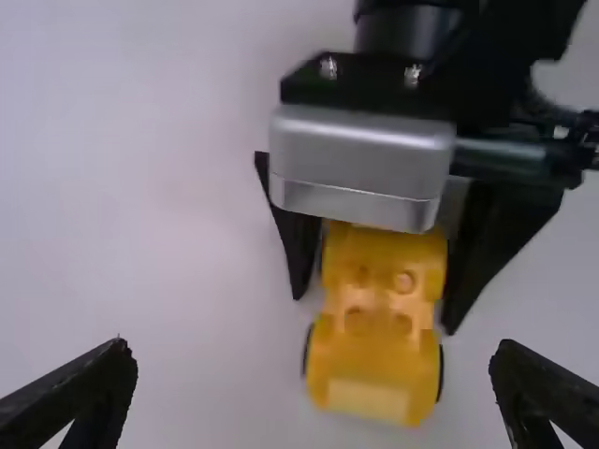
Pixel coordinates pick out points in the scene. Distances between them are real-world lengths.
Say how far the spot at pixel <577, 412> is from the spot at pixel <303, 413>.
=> Roughly 13.7 centimeters.
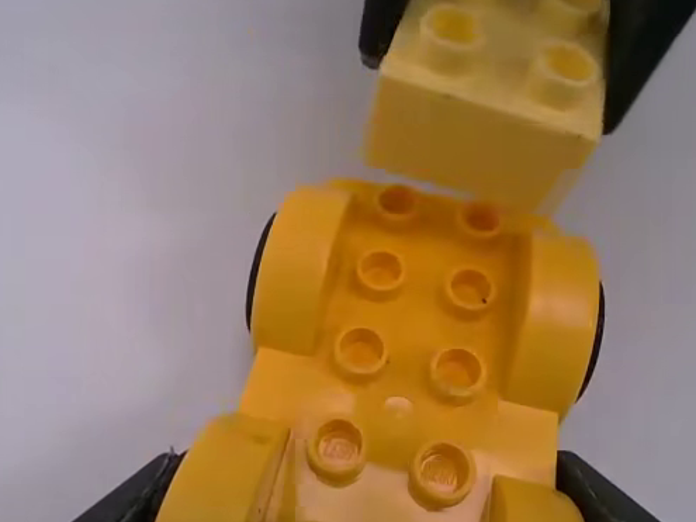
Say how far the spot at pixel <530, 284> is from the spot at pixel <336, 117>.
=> Roughly 8.5 centimeters.
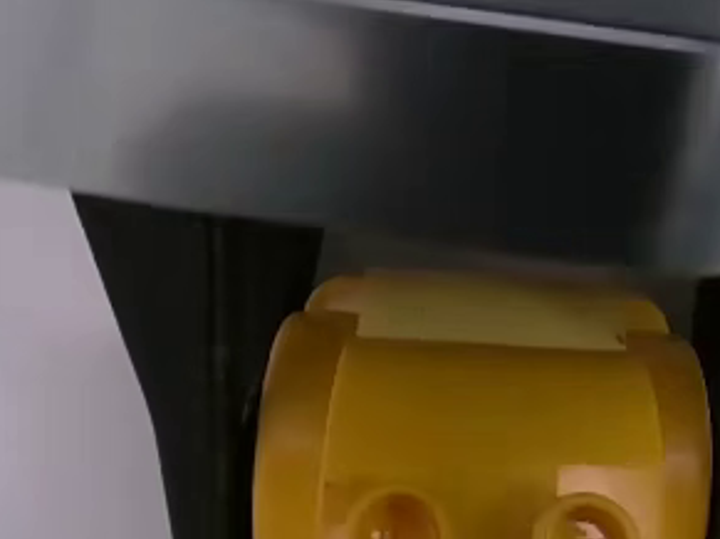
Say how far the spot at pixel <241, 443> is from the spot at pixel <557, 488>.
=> Roughly 4.2 centimeters.
